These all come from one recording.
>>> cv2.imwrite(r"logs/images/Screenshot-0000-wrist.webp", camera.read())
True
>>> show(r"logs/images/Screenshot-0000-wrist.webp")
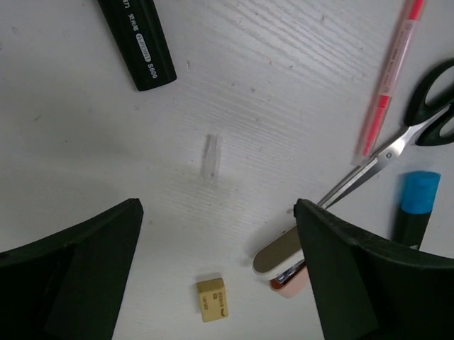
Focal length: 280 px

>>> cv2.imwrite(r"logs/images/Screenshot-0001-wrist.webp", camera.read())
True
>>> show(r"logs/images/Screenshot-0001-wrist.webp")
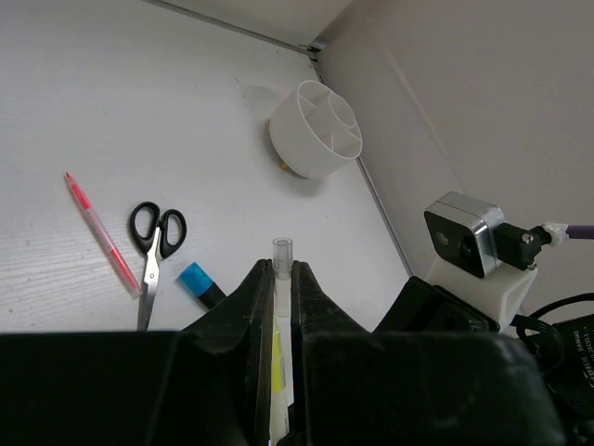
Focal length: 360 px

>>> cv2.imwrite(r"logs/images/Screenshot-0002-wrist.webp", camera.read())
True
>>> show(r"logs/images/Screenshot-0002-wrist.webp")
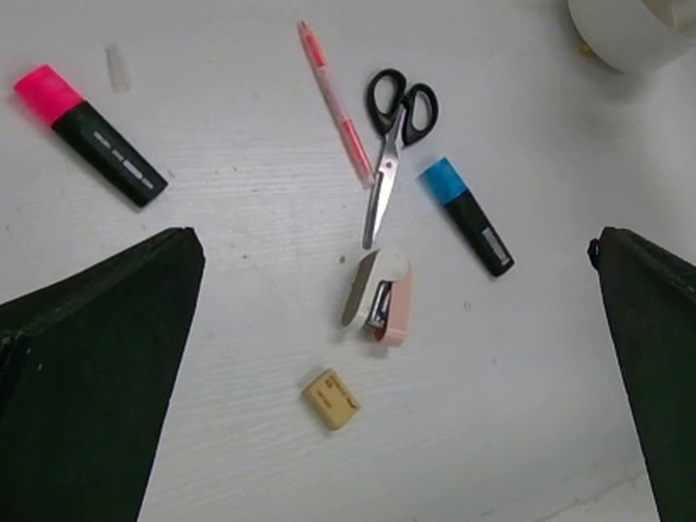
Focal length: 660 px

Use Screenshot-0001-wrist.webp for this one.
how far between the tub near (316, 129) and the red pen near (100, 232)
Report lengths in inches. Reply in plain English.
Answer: roughly 13.9 in
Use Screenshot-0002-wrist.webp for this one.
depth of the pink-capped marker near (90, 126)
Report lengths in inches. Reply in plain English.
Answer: 15.9 in from the camera.
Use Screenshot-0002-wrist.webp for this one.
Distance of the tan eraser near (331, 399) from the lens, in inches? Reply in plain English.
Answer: About 16.6 in.
